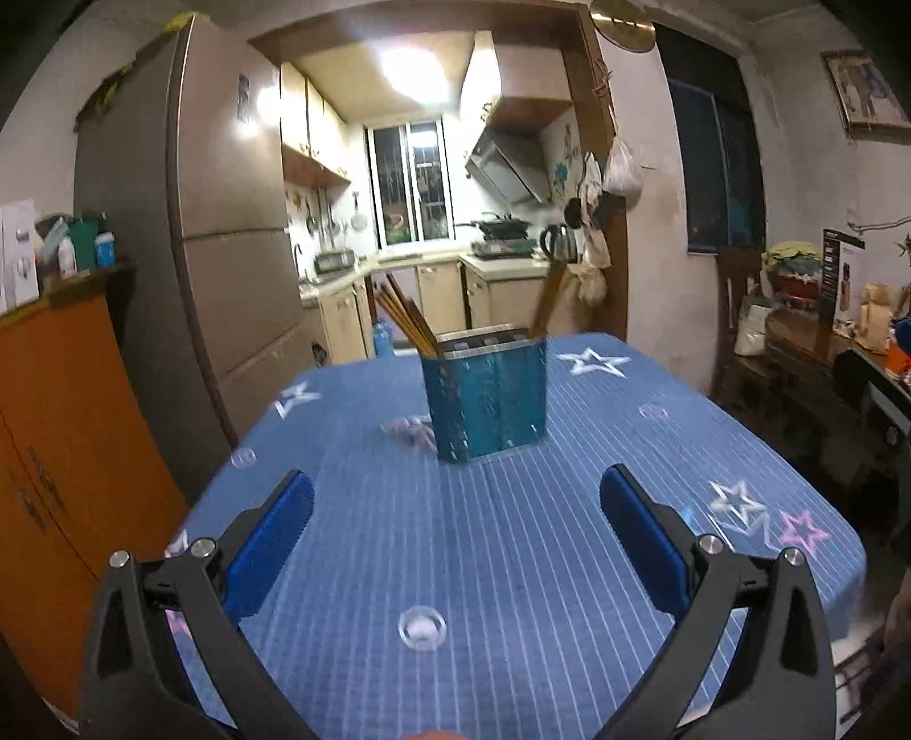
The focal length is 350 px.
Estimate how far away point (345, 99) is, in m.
2.12
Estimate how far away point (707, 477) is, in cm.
31.3
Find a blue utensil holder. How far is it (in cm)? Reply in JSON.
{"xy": [485, 386], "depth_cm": 38.5}
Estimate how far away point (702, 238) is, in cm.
131.8
